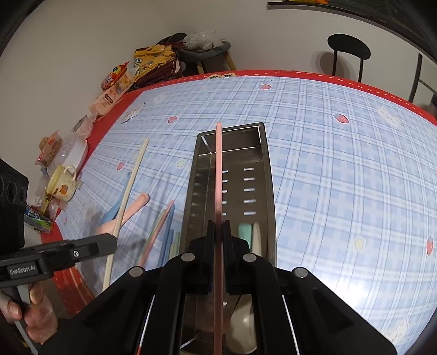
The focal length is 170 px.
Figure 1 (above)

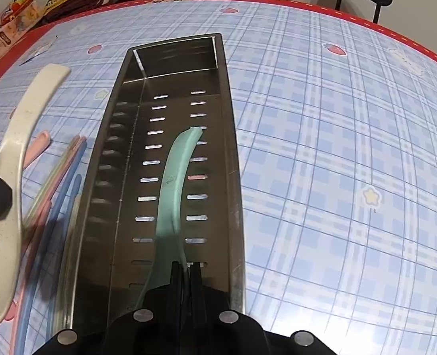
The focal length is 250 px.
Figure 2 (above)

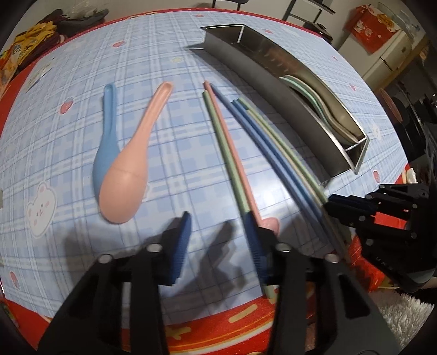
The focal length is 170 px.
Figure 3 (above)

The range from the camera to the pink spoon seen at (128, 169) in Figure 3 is 11.7 centimetres.
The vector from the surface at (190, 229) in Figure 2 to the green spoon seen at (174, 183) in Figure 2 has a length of 4.1 centimetres.
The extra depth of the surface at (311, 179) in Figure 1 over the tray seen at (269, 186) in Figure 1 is 2.8 centimetres.
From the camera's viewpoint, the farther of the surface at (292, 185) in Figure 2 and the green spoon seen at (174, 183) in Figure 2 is the surface at (292, 185) in Figure 2.
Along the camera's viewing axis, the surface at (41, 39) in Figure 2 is 43.8 centimetres out.
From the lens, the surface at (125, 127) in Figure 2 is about 19.4 centimetres away.
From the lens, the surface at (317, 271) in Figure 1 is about 13.9 centimetres away.
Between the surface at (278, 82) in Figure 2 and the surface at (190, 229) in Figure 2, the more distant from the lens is the surface at (278, 82) in Figure 2.
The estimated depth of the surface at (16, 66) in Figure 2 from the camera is 37.9 centimetres.
